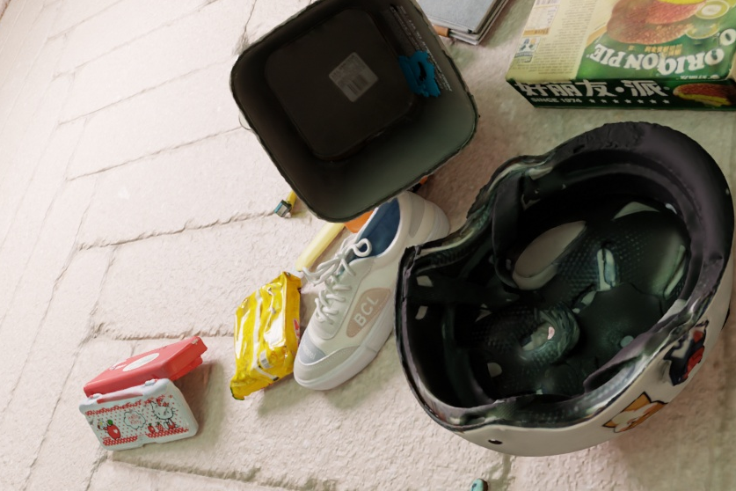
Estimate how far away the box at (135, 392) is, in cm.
104.9
